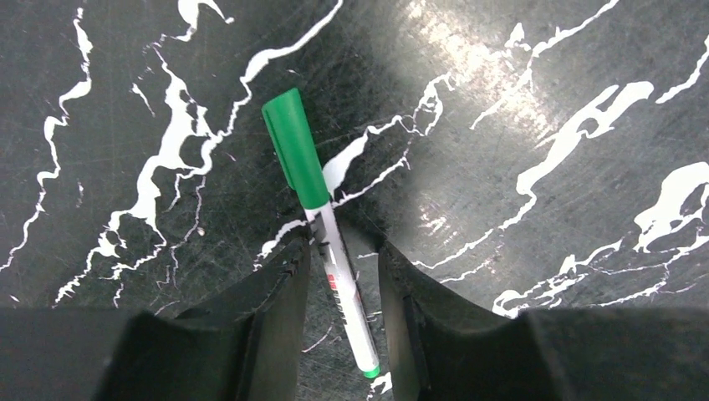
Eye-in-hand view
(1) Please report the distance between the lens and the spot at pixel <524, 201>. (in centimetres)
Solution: 13.8cm
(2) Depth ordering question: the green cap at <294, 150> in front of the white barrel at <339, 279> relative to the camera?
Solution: yes
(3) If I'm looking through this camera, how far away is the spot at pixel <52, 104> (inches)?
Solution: 4.9in
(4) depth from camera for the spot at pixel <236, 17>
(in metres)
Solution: 0.110m
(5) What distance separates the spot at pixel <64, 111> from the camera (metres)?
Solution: 0.126m
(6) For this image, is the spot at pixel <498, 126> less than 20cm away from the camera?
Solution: yes
